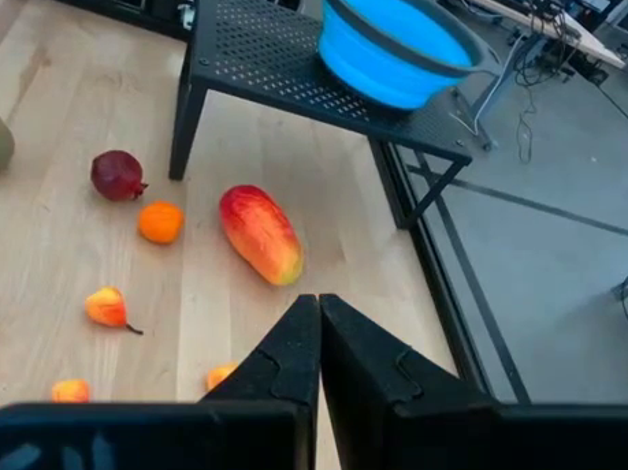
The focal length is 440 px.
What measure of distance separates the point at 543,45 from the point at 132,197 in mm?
3033

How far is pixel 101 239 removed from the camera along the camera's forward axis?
39.2 centimetres

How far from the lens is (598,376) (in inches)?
80.65

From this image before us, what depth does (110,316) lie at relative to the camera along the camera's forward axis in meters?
0.34

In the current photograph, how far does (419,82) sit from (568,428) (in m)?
0.45

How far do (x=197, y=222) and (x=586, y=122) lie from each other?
192.06 inches

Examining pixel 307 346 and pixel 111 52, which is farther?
pixel 111 52

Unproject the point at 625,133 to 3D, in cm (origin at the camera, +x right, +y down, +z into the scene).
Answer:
(307.7, -101.2, 465.2)

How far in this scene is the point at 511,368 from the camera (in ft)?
6.02

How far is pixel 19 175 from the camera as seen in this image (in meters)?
0.39

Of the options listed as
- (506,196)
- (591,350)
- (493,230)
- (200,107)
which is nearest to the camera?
(200,107)

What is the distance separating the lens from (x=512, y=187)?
2.86 meters

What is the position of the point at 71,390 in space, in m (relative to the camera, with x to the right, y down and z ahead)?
(-0.165, 0.106, 0.285)

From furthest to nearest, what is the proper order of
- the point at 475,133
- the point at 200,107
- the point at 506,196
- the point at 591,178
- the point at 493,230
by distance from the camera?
1. the point at 591,178
2. the point at 475,133
3. the point at 506,196
4. the point at 493,230
5. the point at 200,107

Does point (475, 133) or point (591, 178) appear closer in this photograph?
point (475, 133)

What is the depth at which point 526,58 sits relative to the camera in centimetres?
283.7

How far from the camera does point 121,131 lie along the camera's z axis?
0.49m

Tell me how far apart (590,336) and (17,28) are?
8.205 ft

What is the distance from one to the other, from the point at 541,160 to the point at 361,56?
3335 mm

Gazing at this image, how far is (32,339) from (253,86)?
0.29 m

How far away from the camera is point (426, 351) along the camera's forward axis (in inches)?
19.19

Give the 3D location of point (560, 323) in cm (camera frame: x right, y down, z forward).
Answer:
(114.5, 41.3, 216.9)
